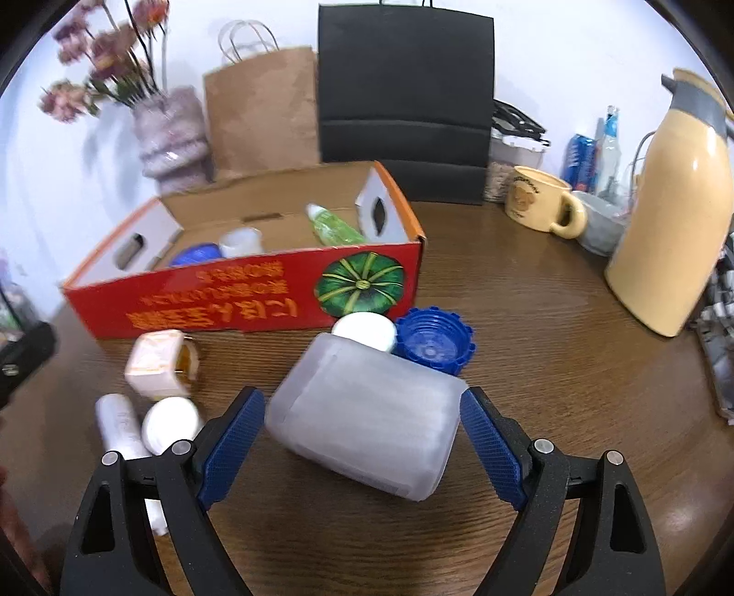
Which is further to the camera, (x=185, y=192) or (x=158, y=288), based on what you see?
(x=185, y=192)

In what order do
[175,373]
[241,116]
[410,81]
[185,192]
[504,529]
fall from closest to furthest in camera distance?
[504,529]
[175,373]
[410,81]
[185,192]
[241,116]

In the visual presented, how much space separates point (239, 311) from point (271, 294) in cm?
3.1

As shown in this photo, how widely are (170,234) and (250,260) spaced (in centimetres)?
27.9

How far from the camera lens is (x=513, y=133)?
316 mm

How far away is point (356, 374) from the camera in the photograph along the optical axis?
0.131 meters

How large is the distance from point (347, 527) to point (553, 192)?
1.395 ft

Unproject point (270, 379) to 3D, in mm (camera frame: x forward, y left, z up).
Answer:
(174, 60, -45)

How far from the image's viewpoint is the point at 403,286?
183mm

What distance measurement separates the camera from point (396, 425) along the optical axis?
112 mm

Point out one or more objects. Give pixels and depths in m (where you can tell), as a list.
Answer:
- cream thermos (675, 206)
- frosted plastic jug (367, 413): 0.116 m
- yellow mug (542, 202): 0.312 m
- red cardboard box (239, 298): 0.177 m
- blue cap (434, 342): 0.175 m

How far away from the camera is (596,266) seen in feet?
0.915

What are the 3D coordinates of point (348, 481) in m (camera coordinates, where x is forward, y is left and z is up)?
(0.126, 0.007, -0.088)

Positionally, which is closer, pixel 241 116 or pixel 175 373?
pixel 175 373

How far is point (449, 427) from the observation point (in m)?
0.111

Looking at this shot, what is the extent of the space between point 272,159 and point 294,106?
0.094m

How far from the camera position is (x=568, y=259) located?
0.286m

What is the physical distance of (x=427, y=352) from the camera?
169mm
